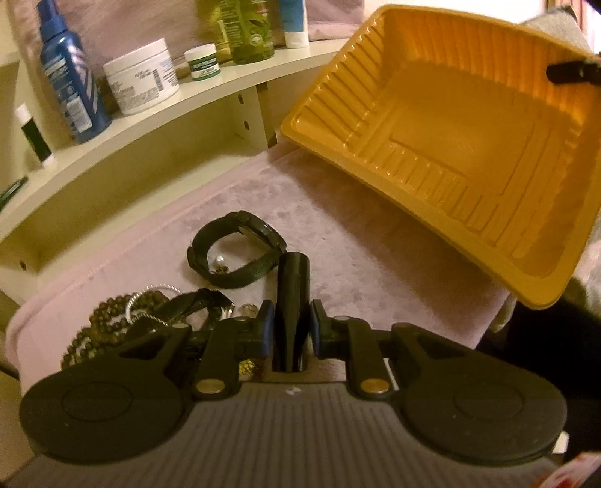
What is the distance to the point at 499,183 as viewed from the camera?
7.29 inches

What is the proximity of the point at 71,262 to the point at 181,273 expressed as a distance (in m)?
0.164

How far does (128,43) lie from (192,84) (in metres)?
0.088

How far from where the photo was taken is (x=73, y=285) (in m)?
0.206

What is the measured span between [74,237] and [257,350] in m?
0.308

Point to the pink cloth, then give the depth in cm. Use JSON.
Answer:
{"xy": [375, 255], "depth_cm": 19.5}

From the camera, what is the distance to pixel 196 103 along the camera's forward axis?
21.1cm

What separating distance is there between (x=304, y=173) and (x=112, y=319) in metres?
0.211

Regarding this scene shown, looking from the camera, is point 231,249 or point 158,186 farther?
point 158,186

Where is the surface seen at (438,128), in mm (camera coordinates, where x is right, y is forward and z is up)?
(137, 226, 105)

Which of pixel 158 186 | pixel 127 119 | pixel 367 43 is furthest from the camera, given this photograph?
pixel 158 186

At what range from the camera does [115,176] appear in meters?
0.281

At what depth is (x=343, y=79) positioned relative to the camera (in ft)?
0.792

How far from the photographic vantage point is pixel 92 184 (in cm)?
26.8

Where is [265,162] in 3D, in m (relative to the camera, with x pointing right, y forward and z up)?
(-0.030, 0.280, 0.079)

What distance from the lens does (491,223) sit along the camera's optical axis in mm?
181

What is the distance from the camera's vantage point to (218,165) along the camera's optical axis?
1.006 ft
